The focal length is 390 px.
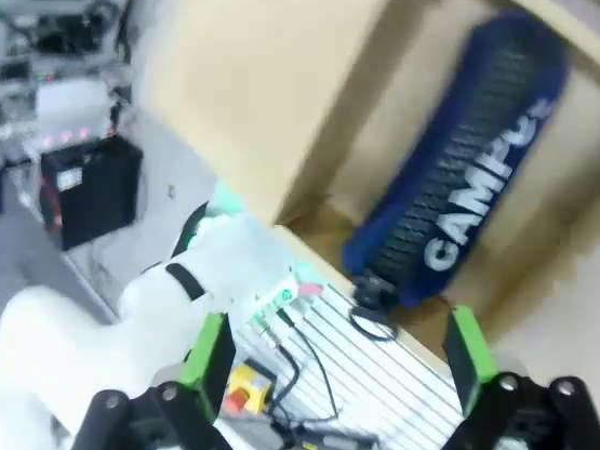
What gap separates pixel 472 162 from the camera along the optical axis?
197 millimetres

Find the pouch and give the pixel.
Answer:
(470, 189)

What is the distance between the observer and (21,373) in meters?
0.303

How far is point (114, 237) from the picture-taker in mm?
2344

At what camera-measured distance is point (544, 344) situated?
0.294 meters

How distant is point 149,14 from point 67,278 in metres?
2.316

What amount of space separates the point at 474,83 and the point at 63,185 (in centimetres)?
184.5

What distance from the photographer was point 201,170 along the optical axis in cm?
172.5

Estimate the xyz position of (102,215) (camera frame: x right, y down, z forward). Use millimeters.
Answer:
(-1041, -44, 1870)

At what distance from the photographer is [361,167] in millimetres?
335

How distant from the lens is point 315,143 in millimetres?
264

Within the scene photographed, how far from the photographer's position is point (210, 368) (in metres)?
0.112

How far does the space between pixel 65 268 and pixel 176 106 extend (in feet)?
10.709

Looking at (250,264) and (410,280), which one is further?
(250,264)

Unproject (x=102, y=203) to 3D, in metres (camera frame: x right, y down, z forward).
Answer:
(-1.023, -0.104, 1.835)

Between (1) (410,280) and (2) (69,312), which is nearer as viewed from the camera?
(1) (410,280)

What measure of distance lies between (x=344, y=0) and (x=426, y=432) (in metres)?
0.636

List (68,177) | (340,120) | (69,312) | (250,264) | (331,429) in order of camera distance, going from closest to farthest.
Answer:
(340,120)
(69,312)
(250,264)
(331,429)
(68,177)
